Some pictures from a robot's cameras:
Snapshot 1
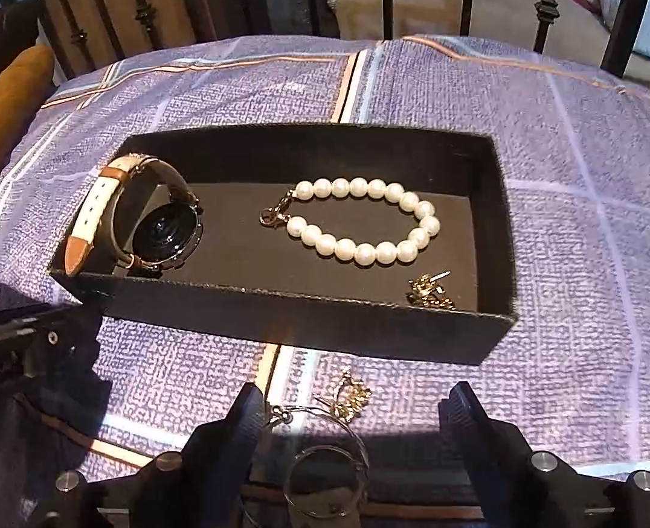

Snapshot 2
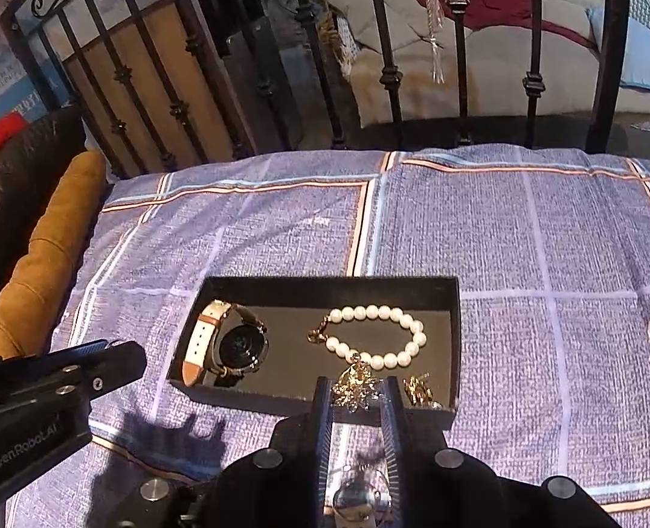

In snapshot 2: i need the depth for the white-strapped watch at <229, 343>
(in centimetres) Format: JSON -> {"answer_cm": 29.0}
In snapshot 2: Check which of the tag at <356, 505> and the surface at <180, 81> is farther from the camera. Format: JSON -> {"answer": "surface at <180, 81>"}
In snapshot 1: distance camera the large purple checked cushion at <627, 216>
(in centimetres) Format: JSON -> {"answer_cm": 16.6}
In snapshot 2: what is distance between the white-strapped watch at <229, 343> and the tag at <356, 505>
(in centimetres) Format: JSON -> {"answer_cm": 16.1}
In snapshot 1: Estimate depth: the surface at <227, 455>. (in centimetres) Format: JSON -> {"answer_cm": 8.2}
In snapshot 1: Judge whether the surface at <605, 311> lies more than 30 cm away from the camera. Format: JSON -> {"answer": false}
